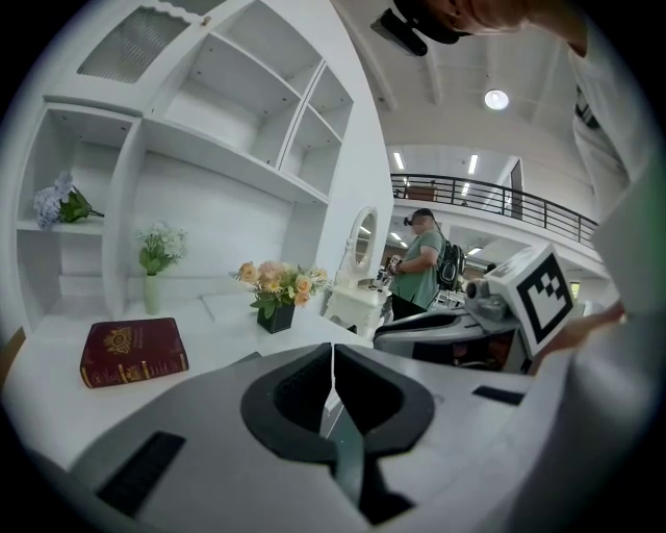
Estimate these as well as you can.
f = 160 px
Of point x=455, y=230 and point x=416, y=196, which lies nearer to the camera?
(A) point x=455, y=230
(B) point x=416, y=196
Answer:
A
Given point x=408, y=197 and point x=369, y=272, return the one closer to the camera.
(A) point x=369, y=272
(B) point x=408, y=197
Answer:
A
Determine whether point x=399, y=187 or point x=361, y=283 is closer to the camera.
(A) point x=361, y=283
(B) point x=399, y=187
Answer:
A
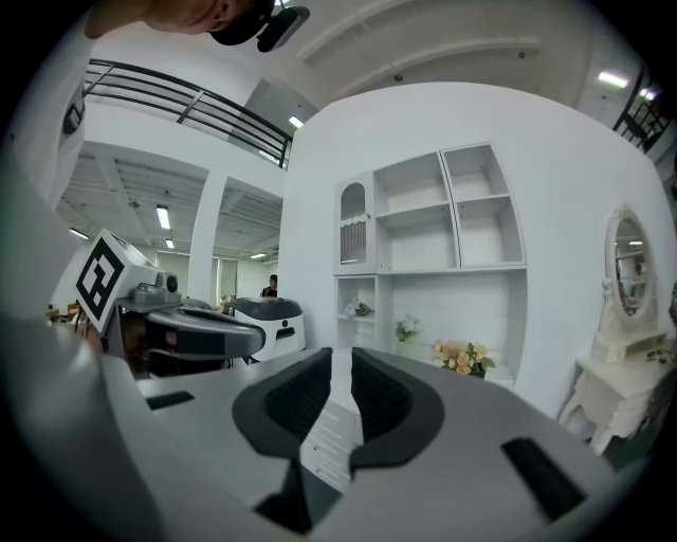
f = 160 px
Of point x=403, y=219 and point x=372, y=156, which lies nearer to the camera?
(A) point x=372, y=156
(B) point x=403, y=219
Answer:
B
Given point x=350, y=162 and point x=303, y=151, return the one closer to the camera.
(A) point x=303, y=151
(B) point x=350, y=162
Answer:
B
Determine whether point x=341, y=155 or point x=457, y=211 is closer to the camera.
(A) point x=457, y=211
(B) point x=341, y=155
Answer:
A
